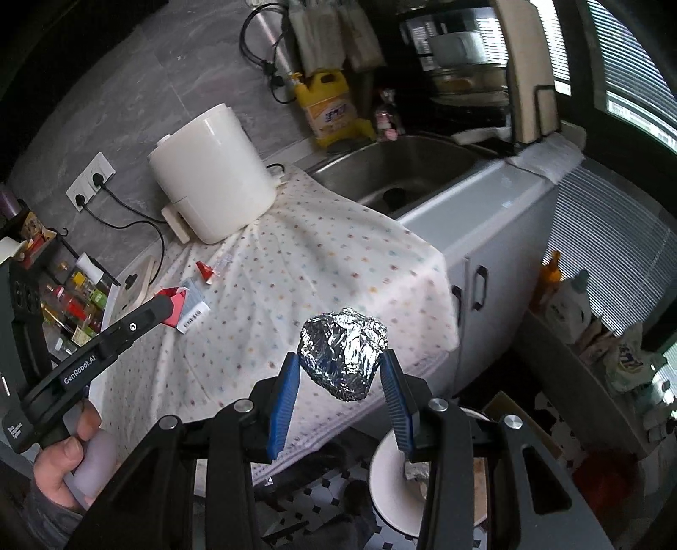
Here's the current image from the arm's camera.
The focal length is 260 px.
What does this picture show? A gripper holds a crumpled ball of foil in a kitchen, above a round white bin and beside a counter covered with a patterned cloth.
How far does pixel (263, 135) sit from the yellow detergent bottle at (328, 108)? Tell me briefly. It comes to 19.2 cm.
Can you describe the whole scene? This is a kitchen with grey wall tiles, a counter covered by a spotted white cloth, and a metal sink near a window with blinds. A white appliance and a small box sit on the counter, and various bottles stand around the room. In front, a black gripper with blue pads holds crumpled foil, and a hand is visible on the left.
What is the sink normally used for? It is used for washing dishes, food and hands.
